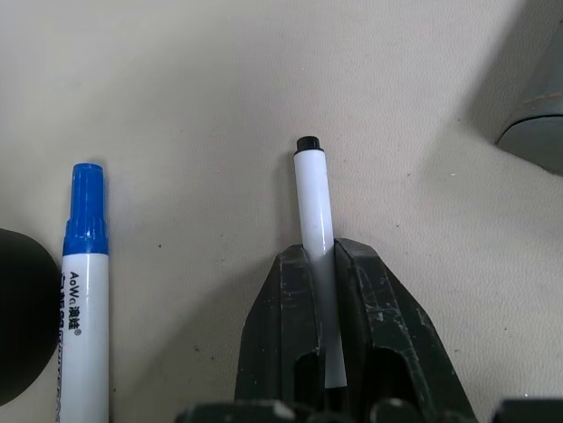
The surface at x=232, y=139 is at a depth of 5 inches.
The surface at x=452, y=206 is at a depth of 4 inches.
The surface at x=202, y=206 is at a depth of 5 inches.
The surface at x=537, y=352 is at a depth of 3 inches.
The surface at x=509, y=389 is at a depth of 3 inches.
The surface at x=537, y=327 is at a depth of 3 inches.
